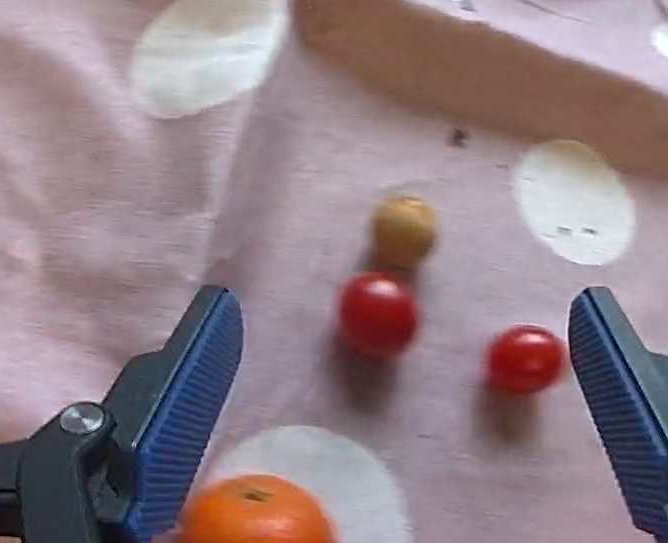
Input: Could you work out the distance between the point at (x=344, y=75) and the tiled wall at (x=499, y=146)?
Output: This photo doesn't show any tiled wall.
